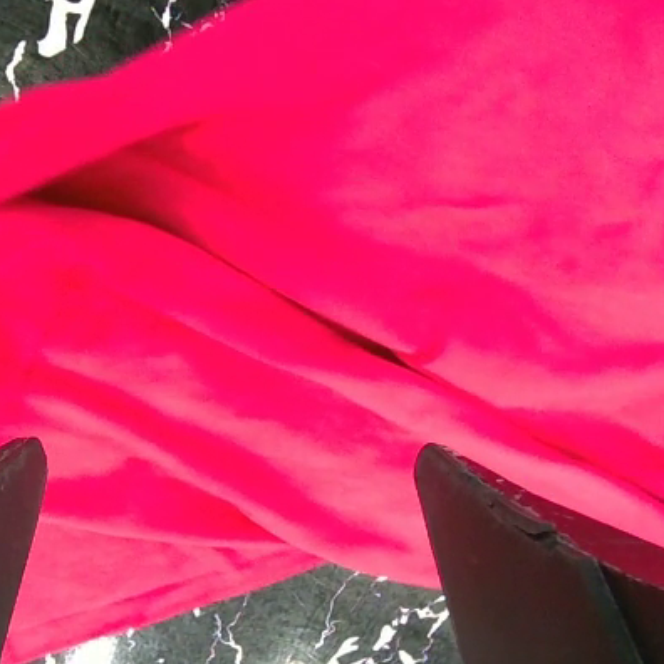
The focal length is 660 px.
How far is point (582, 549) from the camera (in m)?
0.087
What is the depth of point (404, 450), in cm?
26.1
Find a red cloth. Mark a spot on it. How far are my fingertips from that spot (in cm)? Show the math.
Where the fingertips would meet: at (230, 460), depth ≈ 14.9 cm
Red cloth: at (495, 176), depth ≈ 23.9 cm
Forward = object depth - fingertip depth = 23.9 - 14.9 = 9.0 cm
Right of the fingertips ≈ 9.6 cm
Down from the fingertips ≈ -9.2 cm
Total distance = √(forward² + right² + down²) = √(9.0² + 9.6² + (-9.2)²) = 16.1 cm
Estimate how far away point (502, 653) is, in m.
0.105
